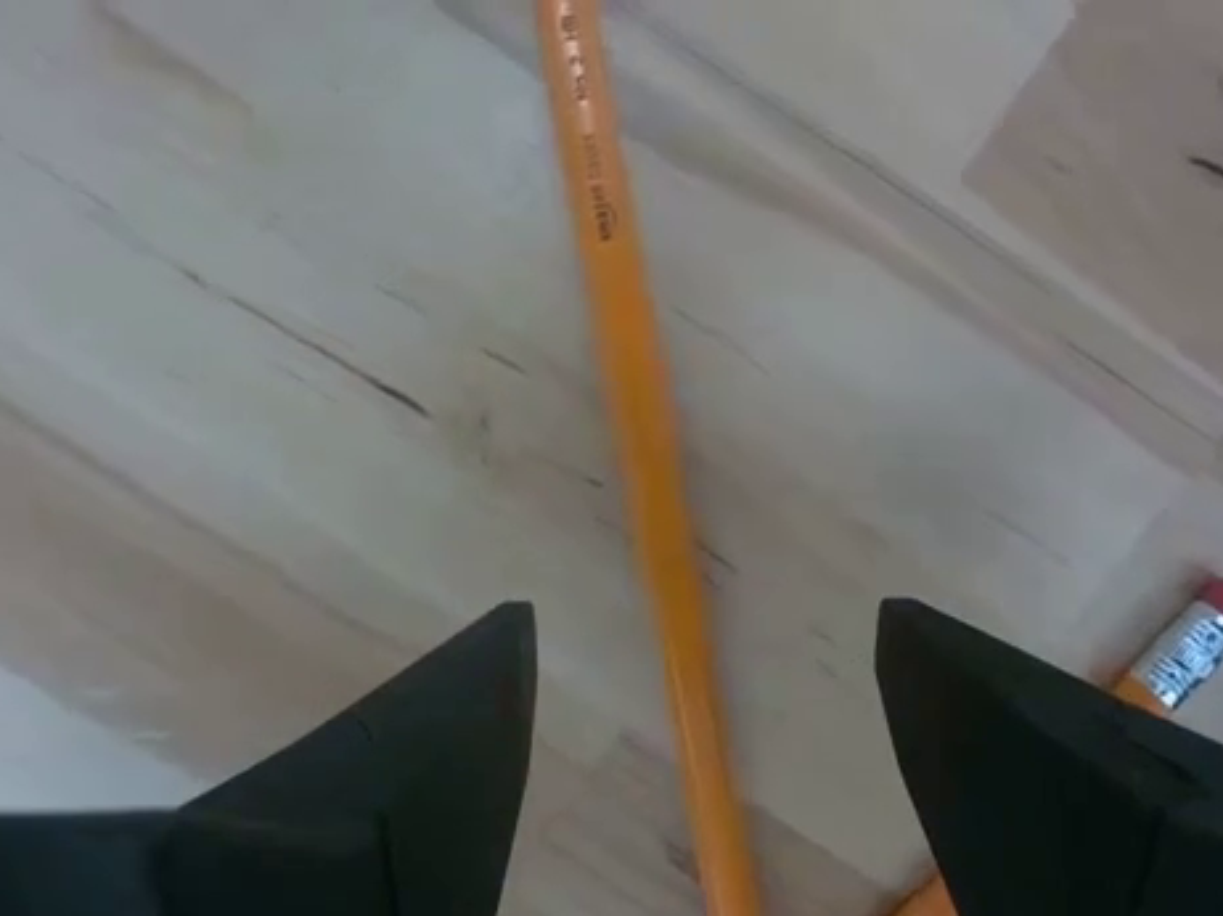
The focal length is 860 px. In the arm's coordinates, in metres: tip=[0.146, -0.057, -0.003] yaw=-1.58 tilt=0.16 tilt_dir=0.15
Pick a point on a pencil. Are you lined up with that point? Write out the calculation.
Pencil: pixel (636, 454)
Going straight down, the gripper lands at: (705, 588)
Error right in the picture ≈ -0.009 m
Error up in the picture ≈ 0.019 m
Picture right, in the arm's axes = (cos(yaw), sin(yaw)) = (cos(-1.58), sin(-1.58)) = (-0.009, -1.000)
Picture up, in the arm's axes = (-sin(yaw), cos(yaw)) = (1.000, -0.009)
Move = error right × picture right + error up × picture up = -0.009 × (-0.009, -1.000) + 0.019 × (1.000, -0.009) = (0.019, 0.009) m
Goal = tip + move = (0.146, -0.057) + (0.019, 0.009) = (0.165, -0.048) m
Length of the move = √(0.019² + 0.009²) = 0.021 m
Lined up (within 0.02 m)? 0.021 ≥ 0.02, so no
